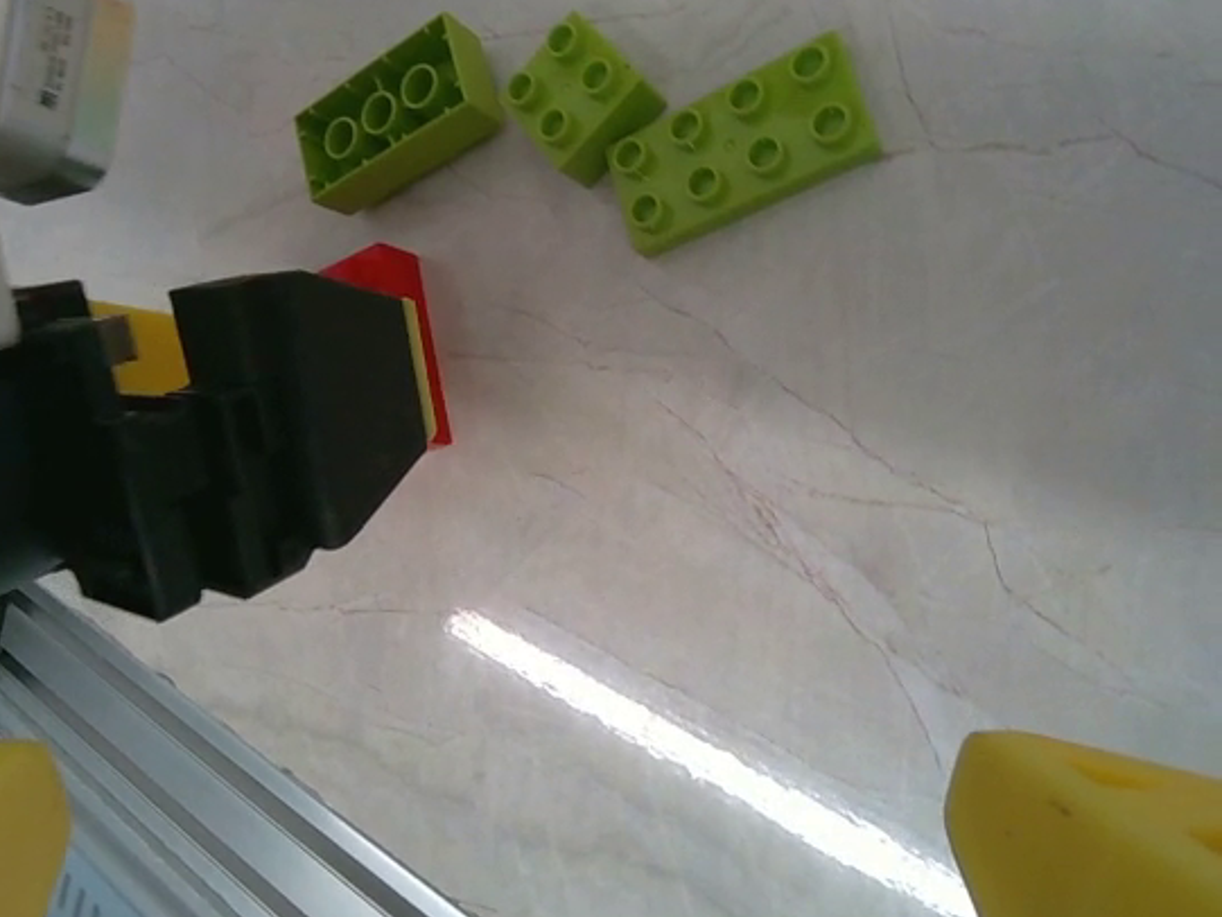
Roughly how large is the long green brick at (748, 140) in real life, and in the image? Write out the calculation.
True size ≈ 6.2 cm
Edges: (620, 197), (858, 92)
Apparent size = √((858 − 620)² + (197 − 92)²) = 260 px
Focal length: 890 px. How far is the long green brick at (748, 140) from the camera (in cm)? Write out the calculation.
Distance = focal length × true size / apparent size = 890 × 6.2 / 260 = 21.2 cm
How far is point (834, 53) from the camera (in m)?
0.210
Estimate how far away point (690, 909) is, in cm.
22.9
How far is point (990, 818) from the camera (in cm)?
8.6
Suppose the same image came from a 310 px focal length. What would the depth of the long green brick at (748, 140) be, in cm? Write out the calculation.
Distance = focal length × true size / apparent size = 310 × 6.2 / 260 = 7.4 cm
